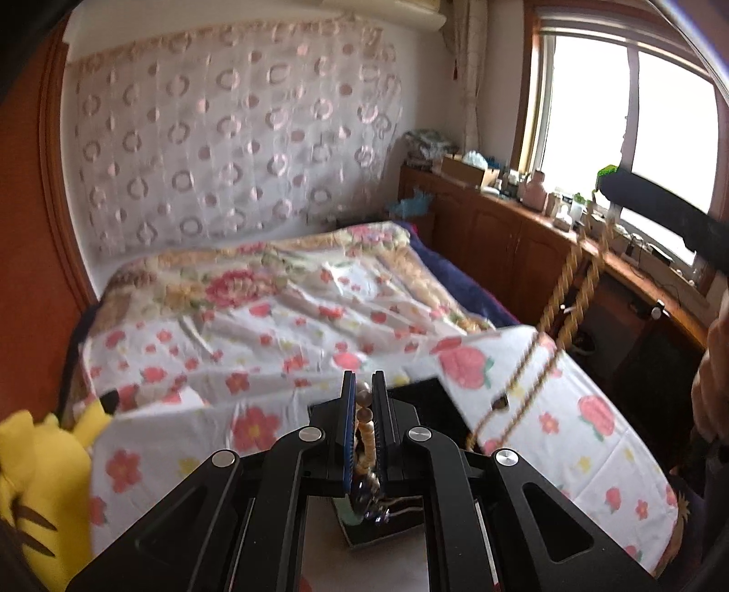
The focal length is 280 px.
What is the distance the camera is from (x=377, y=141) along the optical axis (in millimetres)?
1760

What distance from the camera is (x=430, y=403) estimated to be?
25.5 cm

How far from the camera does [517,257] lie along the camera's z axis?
4.344ft

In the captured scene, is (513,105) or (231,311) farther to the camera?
(513,105)

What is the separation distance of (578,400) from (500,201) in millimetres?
1372

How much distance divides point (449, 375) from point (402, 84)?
2.13 m

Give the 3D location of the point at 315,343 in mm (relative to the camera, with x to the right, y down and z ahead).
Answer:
(-128, 89, 729)

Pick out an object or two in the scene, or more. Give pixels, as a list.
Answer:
- pearl strand [366, 435]

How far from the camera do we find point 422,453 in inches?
2.86

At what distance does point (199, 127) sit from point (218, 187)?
436mm

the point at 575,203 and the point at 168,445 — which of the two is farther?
the point at 575,203

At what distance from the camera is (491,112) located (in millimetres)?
1500

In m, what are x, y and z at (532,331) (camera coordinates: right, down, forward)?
(0.291, 0.038, 0.421)

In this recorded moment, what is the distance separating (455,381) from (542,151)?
195.1cm

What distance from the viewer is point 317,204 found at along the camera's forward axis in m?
1.91

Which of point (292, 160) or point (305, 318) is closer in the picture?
point (305, 318)

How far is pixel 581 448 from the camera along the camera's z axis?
24.0 cm

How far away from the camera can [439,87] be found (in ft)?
5.41
